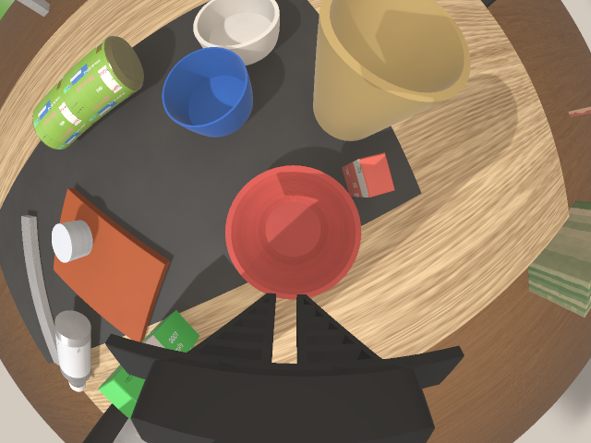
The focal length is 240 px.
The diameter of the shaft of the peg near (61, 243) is 4 cm.
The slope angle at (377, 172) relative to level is 0 deg.
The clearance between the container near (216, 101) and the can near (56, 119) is 5 cm.
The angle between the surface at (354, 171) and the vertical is 0 deg.
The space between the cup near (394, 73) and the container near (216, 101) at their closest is 5 cm.
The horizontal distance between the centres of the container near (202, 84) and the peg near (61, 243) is 21 cm.
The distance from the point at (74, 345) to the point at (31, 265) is 14 cm.
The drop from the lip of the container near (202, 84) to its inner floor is 4 cm.
